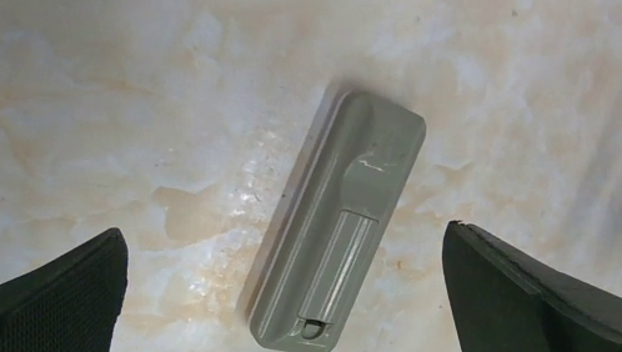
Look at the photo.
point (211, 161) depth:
24.0 centimetres
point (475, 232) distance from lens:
14.4 centimetres
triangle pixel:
not visible
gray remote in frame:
YES
